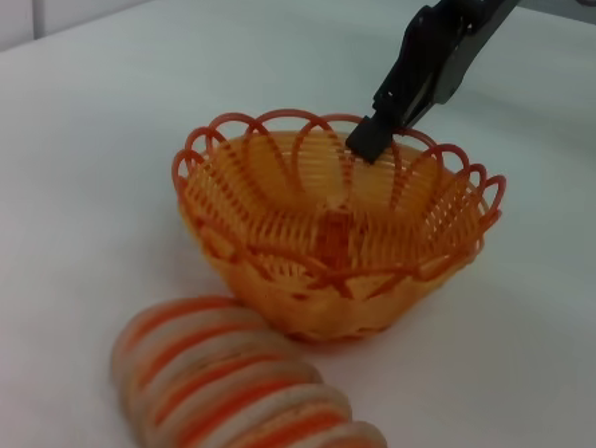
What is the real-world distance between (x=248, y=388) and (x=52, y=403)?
0.08 meters

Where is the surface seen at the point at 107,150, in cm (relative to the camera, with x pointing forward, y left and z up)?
(45.8, 10.6, 4.1)

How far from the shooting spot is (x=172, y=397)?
0.26m

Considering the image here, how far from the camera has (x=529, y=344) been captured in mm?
350

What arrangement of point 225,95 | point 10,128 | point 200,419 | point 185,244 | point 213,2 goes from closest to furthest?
1. point 200,419
2. point 185,244
3. point 10,128
4. point 225,95
5. point 213,2

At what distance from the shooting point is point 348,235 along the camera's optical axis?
0.39 m

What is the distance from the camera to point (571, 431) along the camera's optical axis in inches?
12.10

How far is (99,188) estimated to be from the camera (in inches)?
16.61

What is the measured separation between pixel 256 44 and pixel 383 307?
0.38 meters

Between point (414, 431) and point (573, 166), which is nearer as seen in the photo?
point (414, 431)

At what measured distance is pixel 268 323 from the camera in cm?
31.5

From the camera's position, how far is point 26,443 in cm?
27.5

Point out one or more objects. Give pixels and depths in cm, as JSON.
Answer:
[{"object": "bread", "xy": [260, 427], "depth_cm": 24.9}, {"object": "basket", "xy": [335, 224], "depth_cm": 39.5}]

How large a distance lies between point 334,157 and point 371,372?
0.425 feet

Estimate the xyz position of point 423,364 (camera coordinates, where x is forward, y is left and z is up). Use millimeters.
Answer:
(331, -51, -57)

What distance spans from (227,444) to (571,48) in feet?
1.94

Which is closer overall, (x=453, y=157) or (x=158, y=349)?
(x=158, y=349)

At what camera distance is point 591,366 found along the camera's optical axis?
34.2cm
